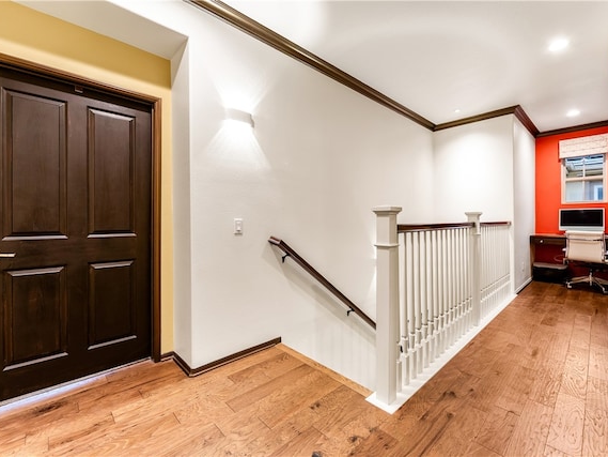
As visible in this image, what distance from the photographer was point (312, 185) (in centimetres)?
284

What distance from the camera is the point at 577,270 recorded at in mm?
4967

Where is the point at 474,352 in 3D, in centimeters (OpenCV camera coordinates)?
(138, 100, 236)

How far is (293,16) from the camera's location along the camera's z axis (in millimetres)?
2318

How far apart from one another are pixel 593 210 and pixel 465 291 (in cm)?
372

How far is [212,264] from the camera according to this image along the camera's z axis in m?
2.12

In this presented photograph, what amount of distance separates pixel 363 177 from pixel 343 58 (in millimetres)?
1270

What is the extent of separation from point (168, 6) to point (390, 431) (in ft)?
9.26

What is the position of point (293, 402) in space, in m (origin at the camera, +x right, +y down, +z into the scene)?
(-0.06, 1.01, 1.71)

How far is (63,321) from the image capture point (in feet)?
6.27

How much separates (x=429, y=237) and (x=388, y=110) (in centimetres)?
234

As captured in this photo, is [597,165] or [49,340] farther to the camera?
[597,165]

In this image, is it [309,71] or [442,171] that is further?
[442,171]

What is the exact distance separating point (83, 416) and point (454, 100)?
15.6 ft

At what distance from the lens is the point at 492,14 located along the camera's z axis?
2286mm

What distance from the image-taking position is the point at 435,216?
16.3 feet

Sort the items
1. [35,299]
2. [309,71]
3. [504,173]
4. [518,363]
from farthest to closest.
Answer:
[504,173] > [309,71] > [518,363] > [35,299]

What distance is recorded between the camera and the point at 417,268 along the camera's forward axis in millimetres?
2126

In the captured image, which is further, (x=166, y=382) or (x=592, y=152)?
(x=592, y=152)

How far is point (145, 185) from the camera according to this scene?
7.26ft

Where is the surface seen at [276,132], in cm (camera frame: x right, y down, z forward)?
(-24, -82, 253)

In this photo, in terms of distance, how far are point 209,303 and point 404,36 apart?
8.95 ft

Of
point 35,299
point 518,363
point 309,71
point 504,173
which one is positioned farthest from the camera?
point 504,173
